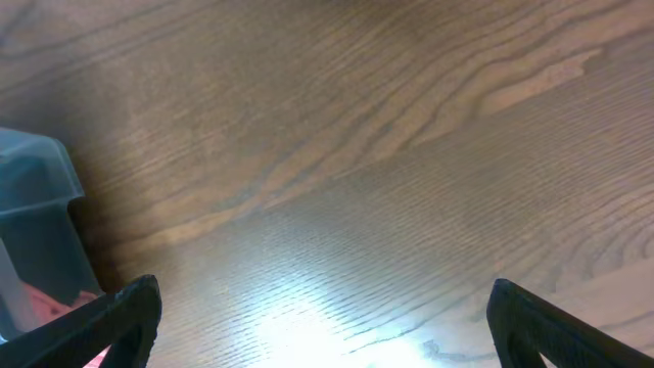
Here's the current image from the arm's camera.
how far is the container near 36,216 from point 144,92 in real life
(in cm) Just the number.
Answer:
14.2
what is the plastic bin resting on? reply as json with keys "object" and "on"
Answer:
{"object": "plastic bin", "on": "wooden table"}
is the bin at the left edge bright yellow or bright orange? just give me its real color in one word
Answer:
blue
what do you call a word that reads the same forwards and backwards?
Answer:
a palindrome
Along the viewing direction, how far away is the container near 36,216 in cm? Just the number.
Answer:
27.8
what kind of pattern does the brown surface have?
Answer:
it has dark, wavy wood grain lines running diagonally across it.
